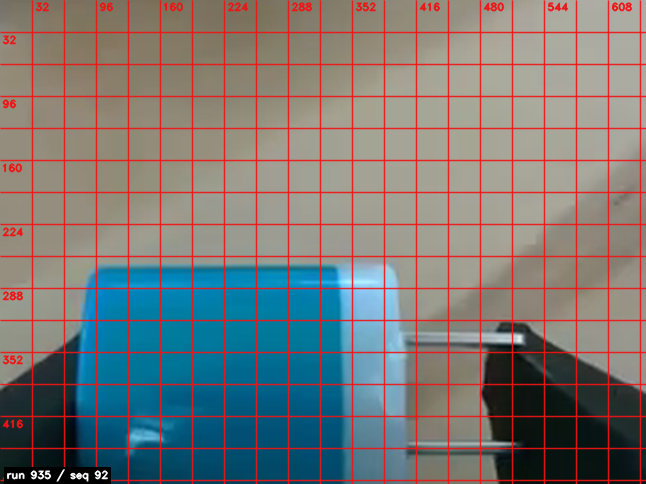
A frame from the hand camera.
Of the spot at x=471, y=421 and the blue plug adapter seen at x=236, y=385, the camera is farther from the spot at x=471, y=421.
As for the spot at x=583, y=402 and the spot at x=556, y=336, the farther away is the spot at x=556, y=336.
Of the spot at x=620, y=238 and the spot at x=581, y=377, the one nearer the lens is the spot at x=581, y=377.
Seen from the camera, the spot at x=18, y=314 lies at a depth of 13.3 cm.
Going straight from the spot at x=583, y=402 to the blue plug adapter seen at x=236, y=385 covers 3.6 cm.
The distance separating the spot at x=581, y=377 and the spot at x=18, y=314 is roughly 9.1 cm.
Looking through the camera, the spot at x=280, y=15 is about 15.1 cm away.
